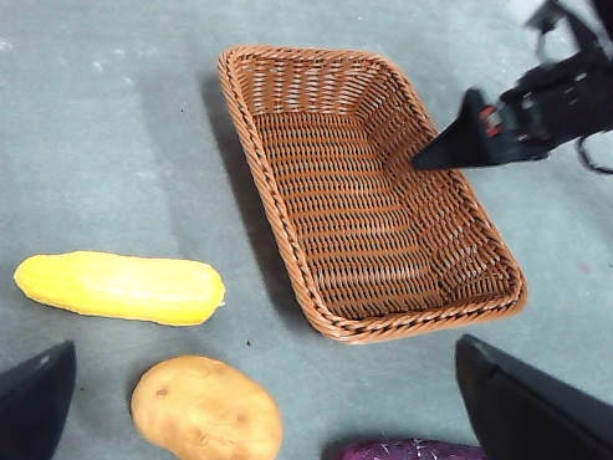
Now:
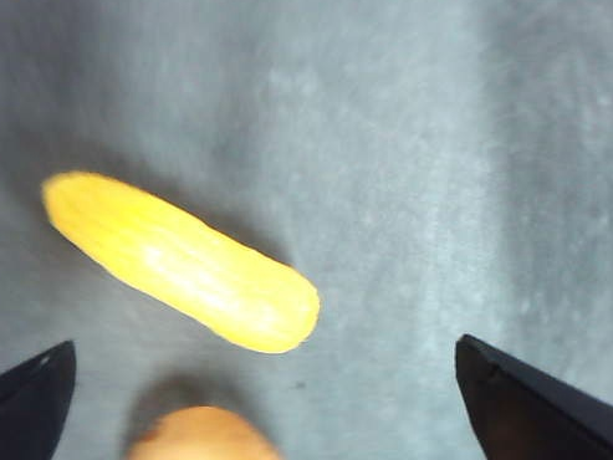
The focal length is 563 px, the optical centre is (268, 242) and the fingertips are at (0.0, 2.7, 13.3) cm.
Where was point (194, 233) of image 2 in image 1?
[114, 261]
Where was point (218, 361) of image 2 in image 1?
[177, 346]
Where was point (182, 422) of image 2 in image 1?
[153, 369]
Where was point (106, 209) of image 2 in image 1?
[52, 267]
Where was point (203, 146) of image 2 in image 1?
[109, 228]
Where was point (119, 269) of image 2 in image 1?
[75, 300]
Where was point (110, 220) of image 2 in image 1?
[56, 272]
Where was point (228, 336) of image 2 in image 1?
[170, 322]
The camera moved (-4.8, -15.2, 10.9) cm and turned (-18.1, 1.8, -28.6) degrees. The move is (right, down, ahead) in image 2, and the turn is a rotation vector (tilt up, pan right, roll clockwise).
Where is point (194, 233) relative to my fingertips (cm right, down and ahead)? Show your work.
In image 1: (114, 261)
Lens distortion: small
Without the rotation = (114, 261) rotated by (18.1, -1.8, 28.6) degrees = (141, -3)
Shift in y = -3 - 233 = -236 px
Pixels from centre = -3 - 242 = -245 px
Depth = (focal length * move down - pixels from centre * move ahead) / shift = (563 * (-15.2) - (-245) * 10.9) / (-236) = (-8557.6 - (-2670.5)) / (-236) = -5887.1 / (-236) = 24.9 cm
Right of the camera = (x - centre x) * depth / focal length = (194 - 268) * 24.9 / 563 = -3.3 cm
Down from the camera = (y - centre y) * depth / focal length = (233 - 242) * 24.9 / 563 = -0.4 cm
Offset = (right, down, depth) - fingertips = (-3.3, -0.4, 24.9) - (0.0, 2.7, 13.3) = (-3.3, -3.1, 11.6) cm
Is that point where the fingertips would close? no
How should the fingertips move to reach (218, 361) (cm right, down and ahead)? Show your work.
In image 1: (177, 346)
Lens distortion: small
Without the rotation = (177, 346) rotated by (18.1, -1.8, 28.6) degrees = (164, 112)
Shift in y = 112 - 361 = -249 px
Pixels from centre = 112 - 242 = -130 px
Depth = (focal length * move down - pixels from centre * move ahead) / shift = (563 * (-15.2) - (-130) * 10.9) / (-249) = (-8557.6 - (-1417)) / (-249) = -7140.6 / (-249) = 28.7 cm
Right of the camera = (x - centre x) * depth / focal length = (218 - 268) * 28.7 / 563 = -2.5 cm
Down from the camera = (y - centre y) * depth / focal length = (361 - 242) * 28.7 / 563 = 6.1 cm
Offset = (right, down, depth) - fingertips = (-2.5, 6.1, 28.7) - (0.0, 2.7, 13.3) = (-2.5, 3.4, 15.4) cm
Is that point where the fingertips would close? no
